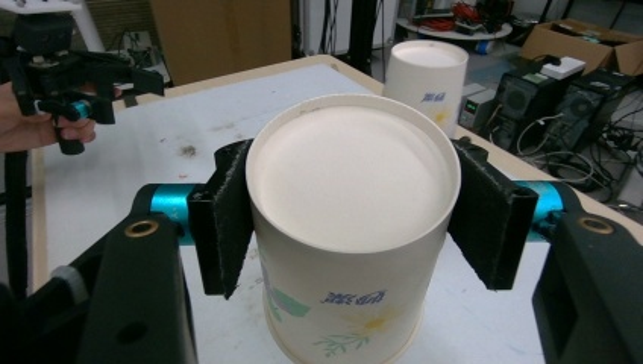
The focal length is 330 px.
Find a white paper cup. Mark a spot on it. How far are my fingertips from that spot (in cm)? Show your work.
Where the fingertips would meet: pixel (347, 200), depth ≈ 11.2 cm
White paper cup: pixel (426, 62), depth ≈ 22.6 cm
Ahead = object depth − fingertip depth = 22.6 − 11.2 = 11.4 cm
Right of the fingertips ≈ 6.4 cm
Down from the fingertips ≈ -8.8 cm
Straight-line distance = √(ahead² + right² + down²) = √(11.4² + 6.4² + (-8.8)²) = 15.8 cm
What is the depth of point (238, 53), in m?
1.928
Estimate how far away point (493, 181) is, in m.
0.077
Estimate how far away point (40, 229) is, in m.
0.344
